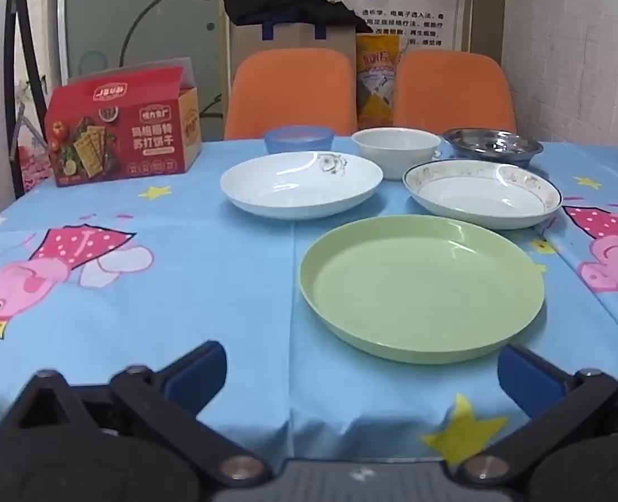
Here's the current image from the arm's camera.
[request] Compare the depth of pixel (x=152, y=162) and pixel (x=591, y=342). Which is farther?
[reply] pixel (x=152, y=162)
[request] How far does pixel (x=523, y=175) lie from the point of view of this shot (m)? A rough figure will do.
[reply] 0.45 m
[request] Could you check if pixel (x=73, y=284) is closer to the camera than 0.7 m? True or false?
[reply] true
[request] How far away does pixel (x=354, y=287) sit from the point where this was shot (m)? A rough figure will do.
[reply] 0.31 m
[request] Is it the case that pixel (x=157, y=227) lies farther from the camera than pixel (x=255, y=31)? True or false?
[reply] false
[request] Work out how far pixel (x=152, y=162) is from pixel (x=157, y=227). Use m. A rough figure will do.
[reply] 0.19 m
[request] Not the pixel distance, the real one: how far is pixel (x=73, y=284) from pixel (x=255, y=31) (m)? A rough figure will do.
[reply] 1.19 m
